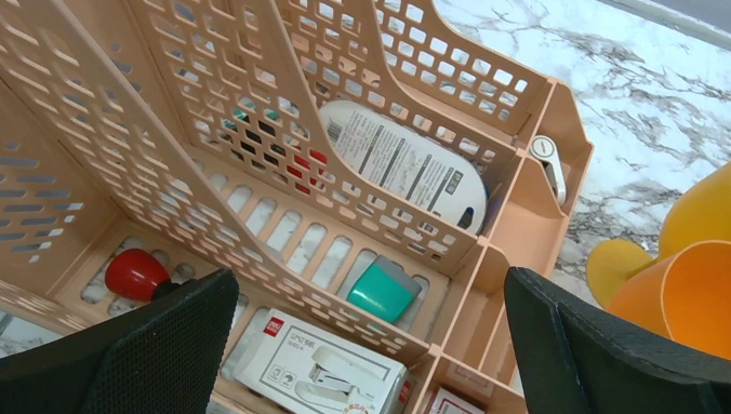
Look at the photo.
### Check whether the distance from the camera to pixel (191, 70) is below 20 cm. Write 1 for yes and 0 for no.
0

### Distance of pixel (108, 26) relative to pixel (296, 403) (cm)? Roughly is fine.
About 25 cm.

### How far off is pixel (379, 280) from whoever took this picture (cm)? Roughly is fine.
Roughly 35 cm.

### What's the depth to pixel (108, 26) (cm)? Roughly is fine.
I'd estimate 27 cm.

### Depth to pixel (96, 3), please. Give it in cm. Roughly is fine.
Pixel (96, 3) sits about 26 cm away.

